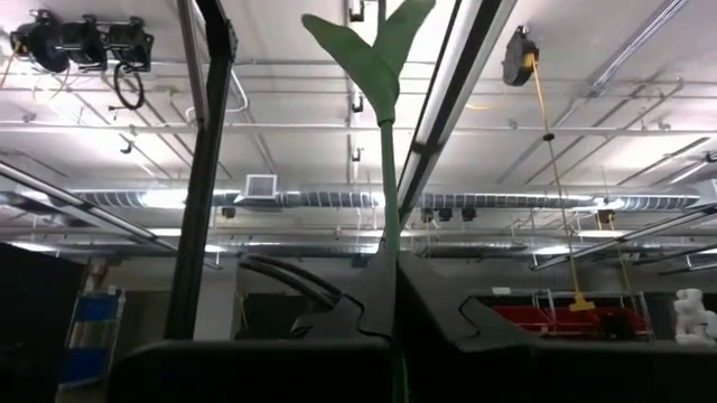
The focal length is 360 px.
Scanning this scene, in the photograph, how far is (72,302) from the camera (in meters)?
2.435

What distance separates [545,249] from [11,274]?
5.241m

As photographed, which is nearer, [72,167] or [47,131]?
[47,131]

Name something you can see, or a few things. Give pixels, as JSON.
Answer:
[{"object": "leaves", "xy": [375, 72]}]

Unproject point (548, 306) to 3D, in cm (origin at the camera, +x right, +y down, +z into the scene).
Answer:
(224.2, 122.7, 428.3)

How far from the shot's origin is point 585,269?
5.189 meters

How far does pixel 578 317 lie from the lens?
4.033 metres

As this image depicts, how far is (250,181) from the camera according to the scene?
4.003 meters

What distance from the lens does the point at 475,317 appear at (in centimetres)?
6.6

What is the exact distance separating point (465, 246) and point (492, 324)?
16.537 feet

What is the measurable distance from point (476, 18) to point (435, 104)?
0.533m

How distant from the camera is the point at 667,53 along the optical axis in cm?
264.4

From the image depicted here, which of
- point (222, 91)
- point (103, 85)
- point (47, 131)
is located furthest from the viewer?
point (47, 131)

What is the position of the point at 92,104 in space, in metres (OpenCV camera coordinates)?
(-2.169, -0.800, 2.899)

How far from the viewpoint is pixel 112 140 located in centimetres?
331.6

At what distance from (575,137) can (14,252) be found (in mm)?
4484

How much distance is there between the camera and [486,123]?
3.347 metres

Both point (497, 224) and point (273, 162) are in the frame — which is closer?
point (273, 162)
